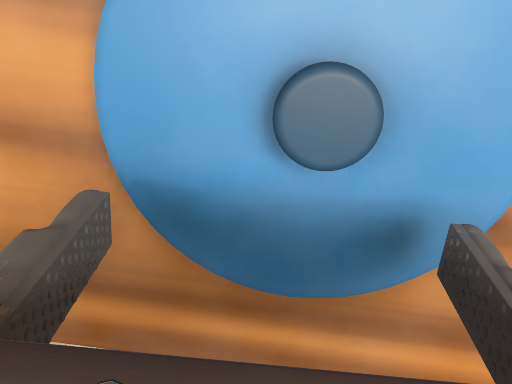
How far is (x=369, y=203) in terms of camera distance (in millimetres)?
185

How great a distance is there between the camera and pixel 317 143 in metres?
0.159

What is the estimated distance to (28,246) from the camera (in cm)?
12.3

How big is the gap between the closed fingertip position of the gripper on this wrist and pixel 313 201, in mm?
28

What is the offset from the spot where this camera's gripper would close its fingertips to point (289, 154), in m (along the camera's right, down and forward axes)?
(0.004, -0.026, -0.002)

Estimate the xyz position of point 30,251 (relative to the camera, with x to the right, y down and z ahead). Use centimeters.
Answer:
(-5.6, 1.5, 12.1)

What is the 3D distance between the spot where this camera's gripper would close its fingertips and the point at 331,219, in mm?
34

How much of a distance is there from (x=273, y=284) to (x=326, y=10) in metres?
0.108

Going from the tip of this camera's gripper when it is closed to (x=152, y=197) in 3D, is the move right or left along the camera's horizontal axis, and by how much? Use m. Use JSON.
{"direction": "left", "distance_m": 0.047}

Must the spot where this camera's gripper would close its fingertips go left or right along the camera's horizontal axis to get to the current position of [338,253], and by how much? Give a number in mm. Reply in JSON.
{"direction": "right", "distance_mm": 26}

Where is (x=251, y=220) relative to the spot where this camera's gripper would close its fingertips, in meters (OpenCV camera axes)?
(-0.009, -0.003, 0.027)

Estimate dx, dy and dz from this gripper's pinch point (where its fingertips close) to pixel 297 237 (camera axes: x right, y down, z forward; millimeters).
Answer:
(9, 4, 29)

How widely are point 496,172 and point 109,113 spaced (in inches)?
5.60

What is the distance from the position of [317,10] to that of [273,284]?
0.107 metres

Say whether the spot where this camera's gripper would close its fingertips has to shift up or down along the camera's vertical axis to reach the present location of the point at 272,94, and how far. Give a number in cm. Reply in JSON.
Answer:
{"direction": "up", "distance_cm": 4.8}

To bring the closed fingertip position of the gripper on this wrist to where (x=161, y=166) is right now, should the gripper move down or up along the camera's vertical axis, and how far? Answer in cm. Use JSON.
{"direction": "up", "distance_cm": 2.3}

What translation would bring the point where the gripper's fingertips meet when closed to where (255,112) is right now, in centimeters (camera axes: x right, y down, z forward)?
(-0.7, -4.2, 0.9)

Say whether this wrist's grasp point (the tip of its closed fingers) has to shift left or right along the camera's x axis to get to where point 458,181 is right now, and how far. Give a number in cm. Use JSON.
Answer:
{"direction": "right", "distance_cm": 6.8}

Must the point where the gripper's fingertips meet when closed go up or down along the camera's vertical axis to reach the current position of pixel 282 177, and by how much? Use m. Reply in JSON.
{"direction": "up", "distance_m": 0.019}

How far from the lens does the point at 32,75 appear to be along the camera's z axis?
182 mm
